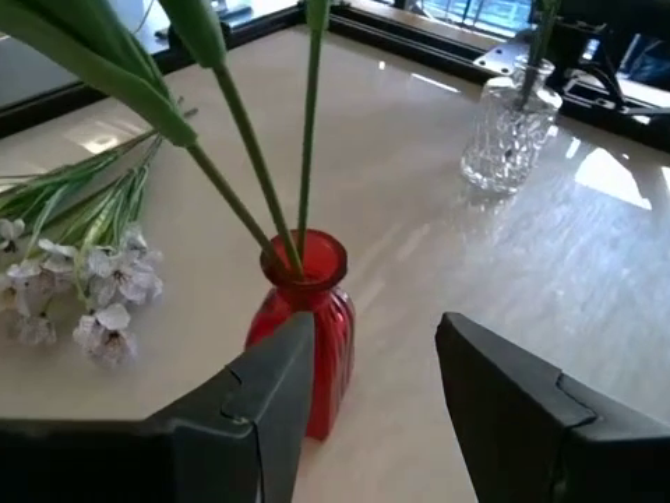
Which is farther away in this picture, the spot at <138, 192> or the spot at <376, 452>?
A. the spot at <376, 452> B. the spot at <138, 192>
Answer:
B.
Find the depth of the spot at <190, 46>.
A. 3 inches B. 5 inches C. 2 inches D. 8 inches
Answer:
B.
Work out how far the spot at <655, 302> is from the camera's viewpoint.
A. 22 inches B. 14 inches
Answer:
B.
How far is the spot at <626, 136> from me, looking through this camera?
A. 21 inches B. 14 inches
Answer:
A.
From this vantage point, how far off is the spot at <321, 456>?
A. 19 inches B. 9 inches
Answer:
B.
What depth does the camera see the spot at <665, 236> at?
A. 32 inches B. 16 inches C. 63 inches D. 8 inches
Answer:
B.
